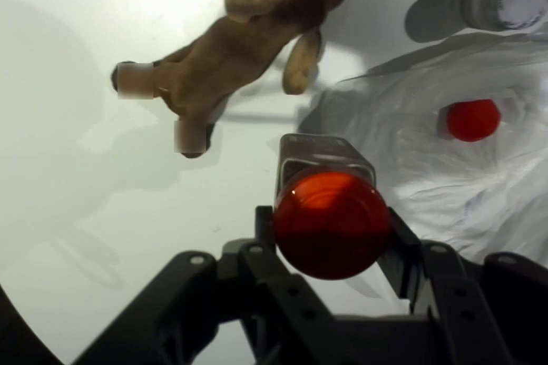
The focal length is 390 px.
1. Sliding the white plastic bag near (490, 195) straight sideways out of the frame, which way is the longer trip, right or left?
Left.
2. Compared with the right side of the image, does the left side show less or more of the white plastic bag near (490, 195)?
Less.
